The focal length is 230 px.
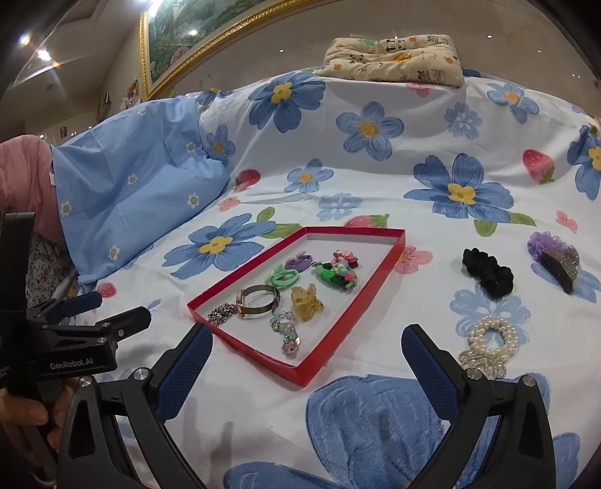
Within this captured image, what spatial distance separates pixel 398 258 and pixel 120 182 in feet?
2.983

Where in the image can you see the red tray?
(390,259)

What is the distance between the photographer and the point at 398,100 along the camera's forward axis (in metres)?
0.482

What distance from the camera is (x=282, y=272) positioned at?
35.3 centimetres

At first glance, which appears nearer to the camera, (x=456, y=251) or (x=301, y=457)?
(x=301, y=457)

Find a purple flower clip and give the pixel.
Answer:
[552,256]

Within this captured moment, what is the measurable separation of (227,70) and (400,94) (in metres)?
0.889

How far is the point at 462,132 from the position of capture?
1.461 feet

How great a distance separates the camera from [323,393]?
153mm

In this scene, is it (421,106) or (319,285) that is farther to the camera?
(421,106)

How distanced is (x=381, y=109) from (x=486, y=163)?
32.3 centimetres

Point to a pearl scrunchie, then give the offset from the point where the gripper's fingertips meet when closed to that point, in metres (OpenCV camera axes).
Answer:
(492, 338), offset (0.191, 0.046, 0.040)

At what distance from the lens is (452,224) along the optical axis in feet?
1.200

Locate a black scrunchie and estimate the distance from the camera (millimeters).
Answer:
(488,272), 226 millimeters

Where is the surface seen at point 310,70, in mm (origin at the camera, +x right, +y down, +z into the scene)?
(16, -623, 582)

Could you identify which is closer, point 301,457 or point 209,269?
point 301,457

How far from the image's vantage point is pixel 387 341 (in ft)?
0.686

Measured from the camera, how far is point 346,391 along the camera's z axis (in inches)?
5.88

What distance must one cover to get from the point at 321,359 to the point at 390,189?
47.9 centimetres

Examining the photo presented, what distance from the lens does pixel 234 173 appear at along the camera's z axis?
2.617 feet

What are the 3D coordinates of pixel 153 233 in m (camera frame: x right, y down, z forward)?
(-0.464, -0.078, 0.600)
